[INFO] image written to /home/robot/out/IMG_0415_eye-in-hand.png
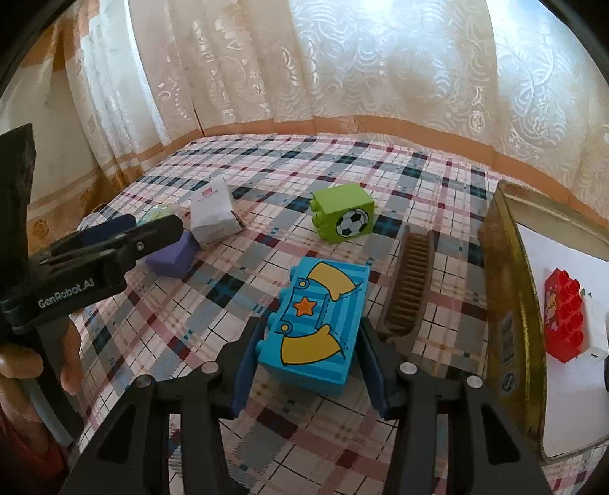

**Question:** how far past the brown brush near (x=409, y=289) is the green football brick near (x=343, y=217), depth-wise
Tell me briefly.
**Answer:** Around 1.4 in, I think.

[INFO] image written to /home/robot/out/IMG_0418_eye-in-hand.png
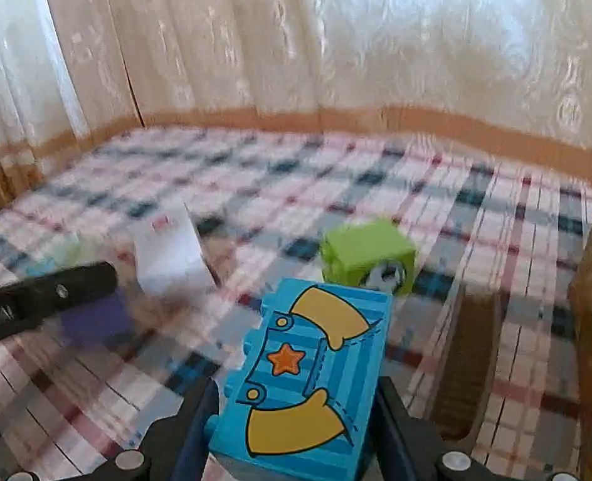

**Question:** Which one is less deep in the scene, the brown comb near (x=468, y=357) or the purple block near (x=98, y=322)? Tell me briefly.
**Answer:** The brown comb, I think.

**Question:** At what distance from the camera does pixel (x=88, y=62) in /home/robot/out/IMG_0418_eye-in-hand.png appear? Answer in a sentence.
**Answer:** Pixel (x=88, y=62) in /home/robot/out/IMG_0418_eye-in-hand.png sits about 19.4 in away.

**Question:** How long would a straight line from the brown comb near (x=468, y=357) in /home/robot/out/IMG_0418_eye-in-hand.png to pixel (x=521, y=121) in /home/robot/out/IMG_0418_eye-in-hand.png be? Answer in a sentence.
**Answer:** It's about 10.0 in.

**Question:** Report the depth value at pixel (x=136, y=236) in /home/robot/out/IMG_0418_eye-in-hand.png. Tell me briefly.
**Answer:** Roughly 9.5 in from the viewpoint.

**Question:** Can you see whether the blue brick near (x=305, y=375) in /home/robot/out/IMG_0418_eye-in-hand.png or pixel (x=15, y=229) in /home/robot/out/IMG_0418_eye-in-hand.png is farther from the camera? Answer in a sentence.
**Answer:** The farther one is pixel (x=15, y=229) in /home/robot/out/IMG_0418_eye-in-hand.png.

